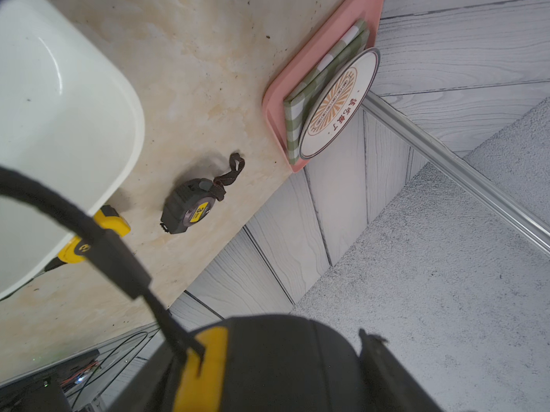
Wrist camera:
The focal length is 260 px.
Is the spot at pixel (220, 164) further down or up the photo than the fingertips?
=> up
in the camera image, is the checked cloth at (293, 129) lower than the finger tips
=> no
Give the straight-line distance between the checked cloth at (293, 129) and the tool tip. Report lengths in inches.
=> around 12.9 inches
